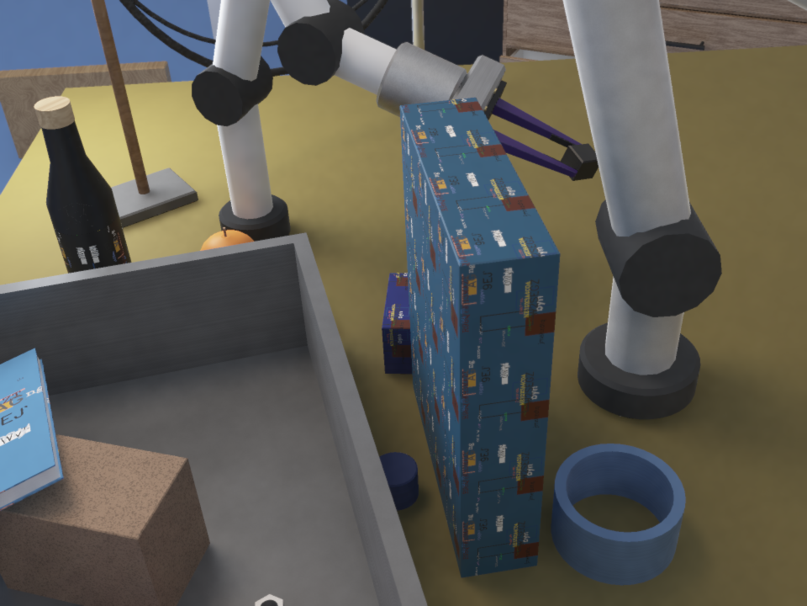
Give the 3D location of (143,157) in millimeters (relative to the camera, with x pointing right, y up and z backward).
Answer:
(-344, 192, -1204)

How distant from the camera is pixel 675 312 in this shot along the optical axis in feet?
2.352

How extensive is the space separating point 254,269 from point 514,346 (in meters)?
0.342

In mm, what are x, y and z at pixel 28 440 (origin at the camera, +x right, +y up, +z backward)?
(-257, -94, -623)

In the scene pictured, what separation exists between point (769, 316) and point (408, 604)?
53.9cm

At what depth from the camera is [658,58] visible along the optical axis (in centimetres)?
61.2

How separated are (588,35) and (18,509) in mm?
489

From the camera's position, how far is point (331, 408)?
73.0cm

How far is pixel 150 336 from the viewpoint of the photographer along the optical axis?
82.1 centimetres

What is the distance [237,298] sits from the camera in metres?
0.821

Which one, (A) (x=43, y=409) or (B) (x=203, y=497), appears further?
(B) (x=203, y=497)

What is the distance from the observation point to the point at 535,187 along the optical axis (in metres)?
1.100

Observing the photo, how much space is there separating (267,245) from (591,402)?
316 mm

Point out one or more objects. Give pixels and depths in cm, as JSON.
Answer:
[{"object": "block", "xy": [581, 161], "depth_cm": 81.6}]

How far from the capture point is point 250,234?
0.995m

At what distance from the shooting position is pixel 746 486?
0.715m

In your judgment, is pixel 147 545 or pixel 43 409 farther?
pixel 43 409

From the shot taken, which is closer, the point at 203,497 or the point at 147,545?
the point at 147,545
